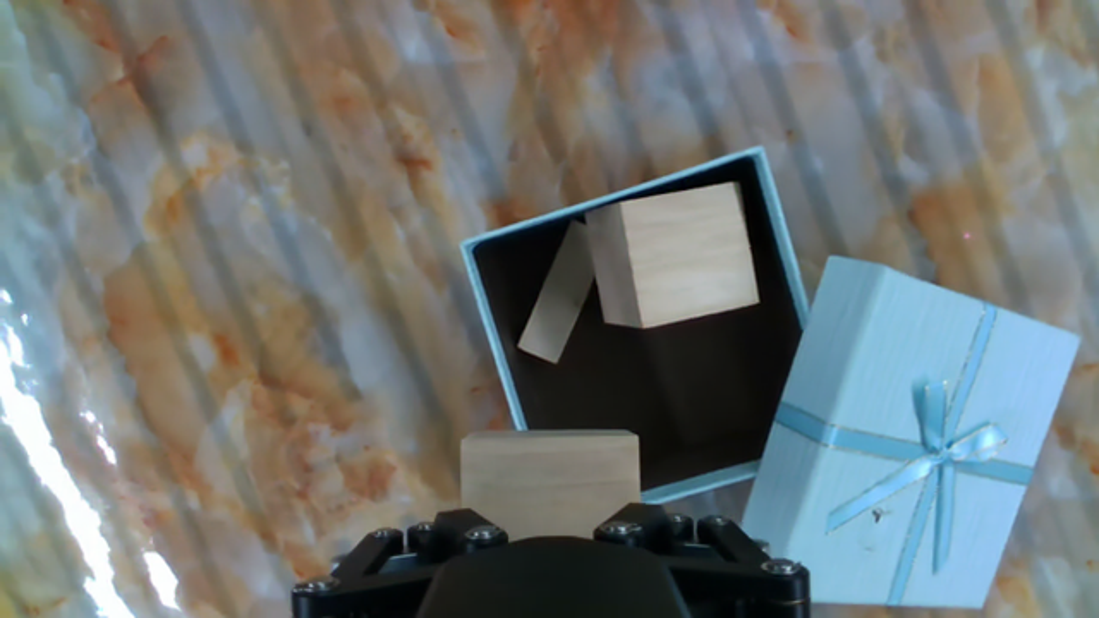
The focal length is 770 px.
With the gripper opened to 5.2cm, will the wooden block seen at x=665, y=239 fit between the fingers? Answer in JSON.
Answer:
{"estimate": false}
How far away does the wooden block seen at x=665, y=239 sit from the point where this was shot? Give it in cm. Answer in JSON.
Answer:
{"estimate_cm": 35.6}
